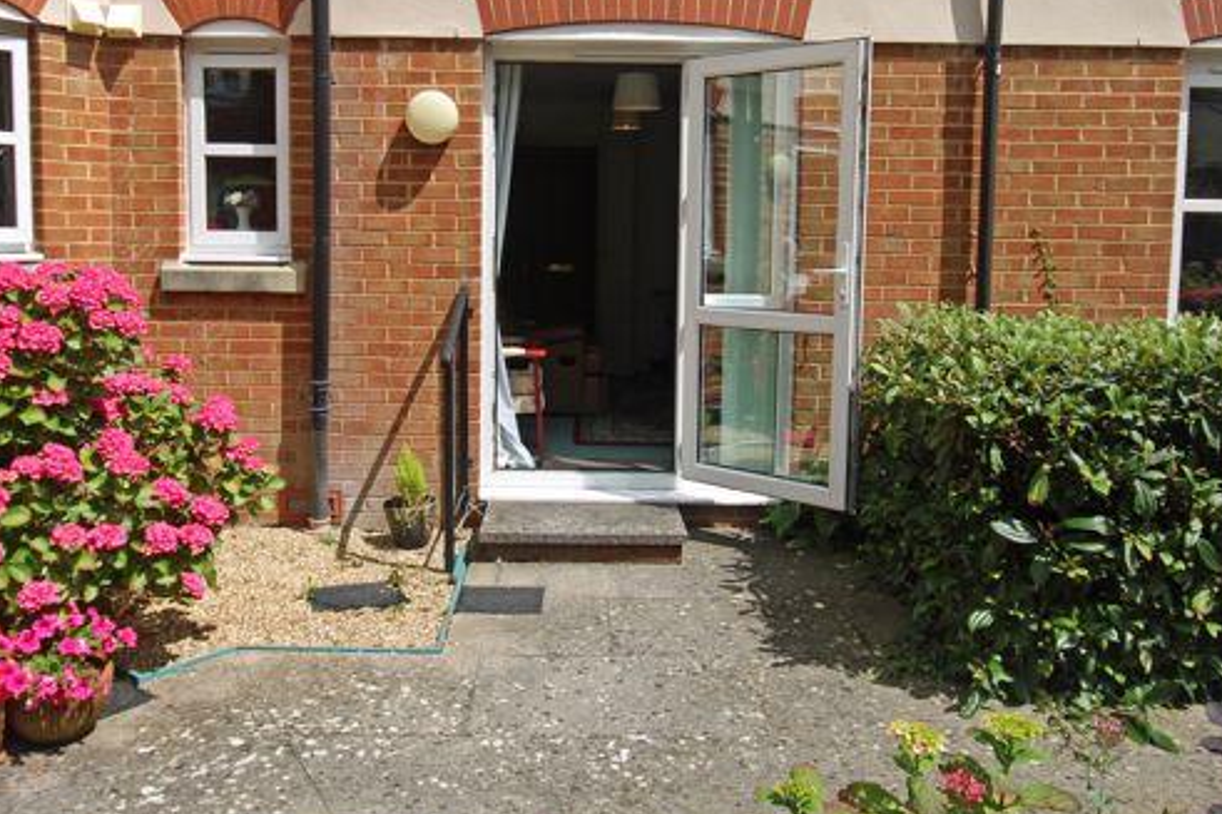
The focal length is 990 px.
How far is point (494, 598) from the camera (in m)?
4.207
